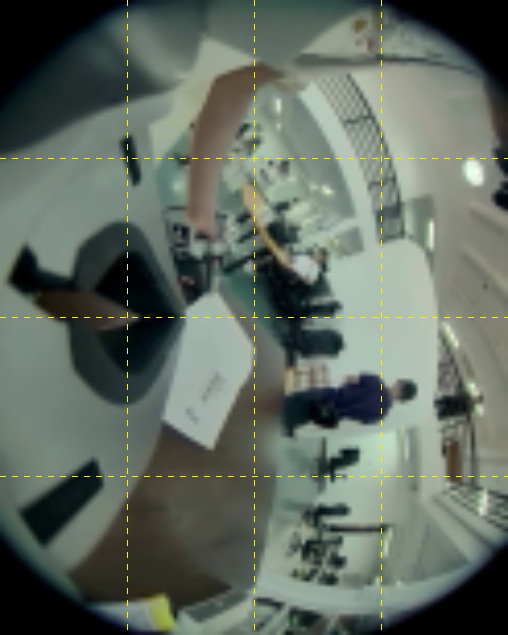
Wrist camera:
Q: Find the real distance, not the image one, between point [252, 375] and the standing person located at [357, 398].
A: In the real scene, point [252, 375] and the standing person located at [357, 398] are separated by 111 centimetres, point to point.
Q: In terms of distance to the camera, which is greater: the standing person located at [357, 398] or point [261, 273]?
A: Ranking the standing person located at [357, 398] and point [261, 273] by depth, the farther comes out as point [261, 273].
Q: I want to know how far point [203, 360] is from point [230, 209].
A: Point [230, 209] lies at a distance from point [203, 360] of about 331 centimetres.
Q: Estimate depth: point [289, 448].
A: The depth of point [289, 448] is 197 centimetres.
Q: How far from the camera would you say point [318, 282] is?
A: The camera is separated from point [318, 282] by 275 centimetres.
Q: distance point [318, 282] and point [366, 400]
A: distance from point [318, 282] to point [366, 400] is roughly 227 centimetres
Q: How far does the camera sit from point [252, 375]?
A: Point [252, 375] is at a depth of 49 centimetres.
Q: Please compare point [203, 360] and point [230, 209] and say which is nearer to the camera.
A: Checking point [203, 360] against point [230, 209], the one with less depth is point [203, 360].
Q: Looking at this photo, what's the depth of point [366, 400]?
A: Along the camera's viewing axis, point [366, 400] is 96 centimetres out.
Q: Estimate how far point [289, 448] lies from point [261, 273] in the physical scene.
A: The direct distance between point [261, 273] and point [289, 448] works out to 319 centimetres.
